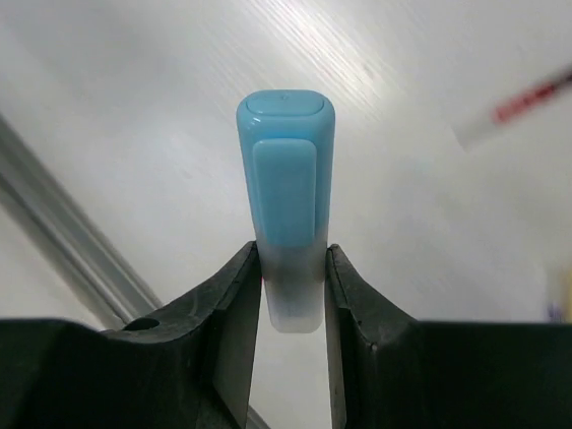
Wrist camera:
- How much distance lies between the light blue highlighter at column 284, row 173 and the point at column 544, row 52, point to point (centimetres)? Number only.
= 25.3
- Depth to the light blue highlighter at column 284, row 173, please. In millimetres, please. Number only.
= 94
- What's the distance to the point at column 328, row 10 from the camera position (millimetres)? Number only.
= 289
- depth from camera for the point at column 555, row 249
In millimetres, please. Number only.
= 270
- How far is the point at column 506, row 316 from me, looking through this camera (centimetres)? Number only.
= 28.9
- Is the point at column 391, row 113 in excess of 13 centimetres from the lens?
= yes
